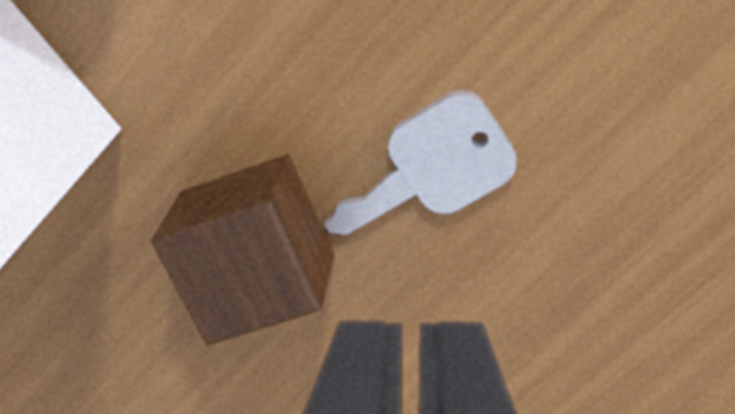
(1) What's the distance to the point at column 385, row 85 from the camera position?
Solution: Approximately 222 mm
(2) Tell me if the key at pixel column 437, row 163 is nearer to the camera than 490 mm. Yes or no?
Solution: Yes
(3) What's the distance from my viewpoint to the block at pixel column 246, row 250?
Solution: Approximately 211 mm
